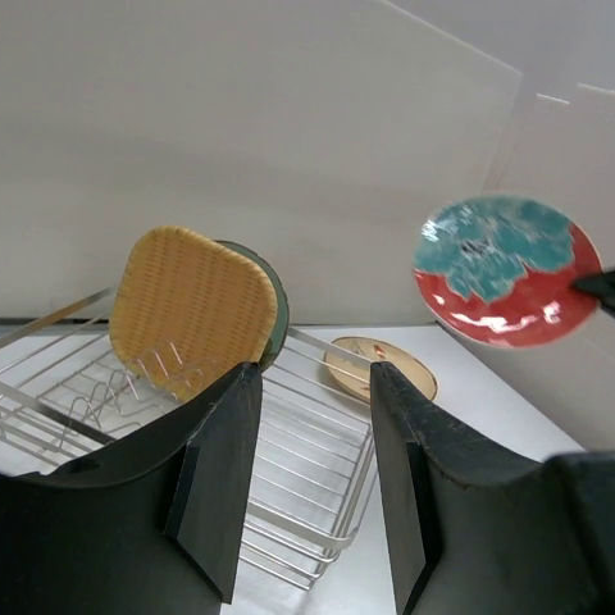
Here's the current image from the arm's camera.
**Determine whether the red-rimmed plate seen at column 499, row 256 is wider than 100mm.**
Yes

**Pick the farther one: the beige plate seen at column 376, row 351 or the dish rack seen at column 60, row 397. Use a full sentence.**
Between the dish rack seen at column 60, row 397 and the beige plate seen at column 376, row 351, the one that lies farther from the camera is the beige plate.

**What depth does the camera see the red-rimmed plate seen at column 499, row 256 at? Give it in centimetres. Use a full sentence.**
The z-distance from the camera to the red-rimmed plate seen at column 499, row 256 is 58.4cm.

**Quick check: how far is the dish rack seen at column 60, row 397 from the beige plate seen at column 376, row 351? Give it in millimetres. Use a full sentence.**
The actual distance between the dish rack seen at column 60, row 397 and the beige plate seen at column 376, row 351 is close to 511mm.

